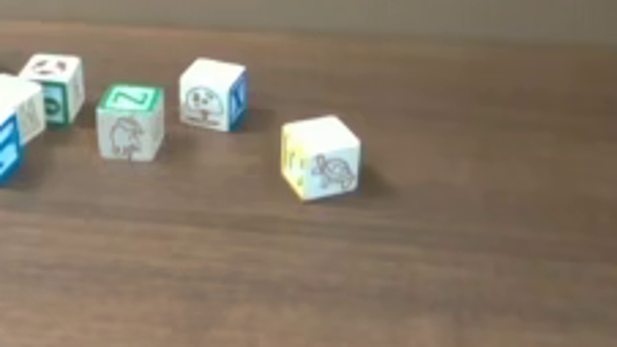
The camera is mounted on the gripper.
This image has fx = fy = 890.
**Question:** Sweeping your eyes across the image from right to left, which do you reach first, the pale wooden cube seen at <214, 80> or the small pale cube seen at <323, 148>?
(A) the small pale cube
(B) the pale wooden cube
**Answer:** A

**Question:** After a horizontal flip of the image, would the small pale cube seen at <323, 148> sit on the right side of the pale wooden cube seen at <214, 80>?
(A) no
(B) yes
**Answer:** A

